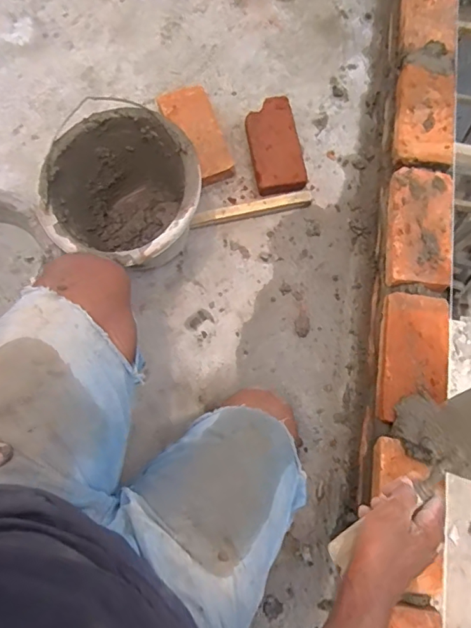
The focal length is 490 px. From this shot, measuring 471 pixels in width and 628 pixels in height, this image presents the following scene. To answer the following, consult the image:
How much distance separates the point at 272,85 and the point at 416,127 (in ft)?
1.059

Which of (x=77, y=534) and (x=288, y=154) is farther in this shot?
(x=288, y=154)

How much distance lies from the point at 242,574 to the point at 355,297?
0.493 m

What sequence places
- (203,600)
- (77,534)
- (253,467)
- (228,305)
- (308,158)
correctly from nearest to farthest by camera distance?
(77,534) < (203,600) < (253,467) < (228,305) < (308,158)

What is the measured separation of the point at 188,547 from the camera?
20.64 inches

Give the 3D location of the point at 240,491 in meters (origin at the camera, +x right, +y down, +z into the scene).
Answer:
(0.006, 0.208, 0.580)

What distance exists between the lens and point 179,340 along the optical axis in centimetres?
83.6

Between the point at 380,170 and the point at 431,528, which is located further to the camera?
the point at 380,170

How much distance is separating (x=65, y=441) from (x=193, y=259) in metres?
0.445

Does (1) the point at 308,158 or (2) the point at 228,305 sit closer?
(2) the point at 228,305

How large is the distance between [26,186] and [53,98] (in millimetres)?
196

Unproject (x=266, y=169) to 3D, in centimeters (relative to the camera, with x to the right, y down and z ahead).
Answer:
(5.6, -26.3, 89.6)

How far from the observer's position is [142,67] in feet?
3.327

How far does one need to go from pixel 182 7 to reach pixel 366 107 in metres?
0.438

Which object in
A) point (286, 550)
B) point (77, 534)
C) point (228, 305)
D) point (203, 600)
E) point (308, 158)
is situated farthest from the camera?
point (308, 158)

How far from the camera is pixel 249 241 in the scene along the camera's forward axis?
896 millimetres

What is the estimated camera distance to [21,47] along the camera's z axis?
1001 mm

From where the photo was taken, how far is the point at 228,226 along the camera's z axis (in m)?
0.895

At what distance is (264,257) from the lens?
0.883 m

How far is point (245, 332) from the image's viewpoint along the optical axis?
0.841 meters

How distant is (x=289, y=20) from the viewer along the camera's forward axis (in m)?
1.024

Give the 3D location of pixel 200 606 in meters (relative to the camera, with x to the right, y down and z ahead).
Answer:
(-0.035, 0.292, 0.494)

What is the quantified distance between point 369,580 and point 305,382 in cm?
40.3
